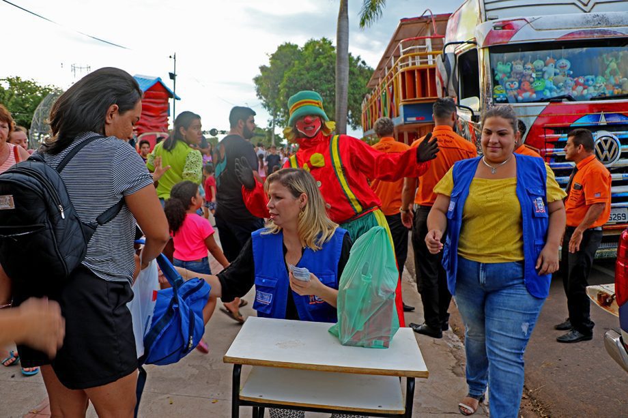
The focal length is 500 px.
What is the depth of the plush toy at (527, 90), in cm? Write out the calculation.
Opposite edges: (526, 81), (526, 101)
Real span ≈ 25.6 cm
Span in pixels = 101 − 81 = 20 px
Depth = focal length × real span ÷ span in pixels = 500 × 25.6 ÷ 20 = 640.0 cm
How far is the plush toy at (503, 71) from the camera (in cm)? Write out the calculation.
Opposite edges: (502, 62), (502, 84)
Real span ≈ 28.4 cm
Span in pixels = 84 − 62 = 22 px
Depth = focal length × real span ÷ span in pixels = 500 × 28.4 ÷ 22 = 645.5 cm
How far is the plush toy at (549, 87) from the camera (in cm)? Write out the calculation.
Opposite edges: (548, 78), (548, 97)
Real span ≈ 23.3 cm
Span in pixels = 97 − 78 = 19 px
Depth = focal length × real span ÷ span in pixels = 500 × 23.3 ÷ 19 = 613.2 cm
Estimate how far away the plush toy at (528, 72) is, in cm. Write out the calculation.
Opposite edges: (529, 62), (527, 81)
Real span ≈ 22.9 cm
Span in pixels = √((529 − 527)² + (81 − 62)²) = 19 px
Depth = focal length × real span ÷ span in pixels = 500 × 22.9 ÷ 19 = 602.6 cm
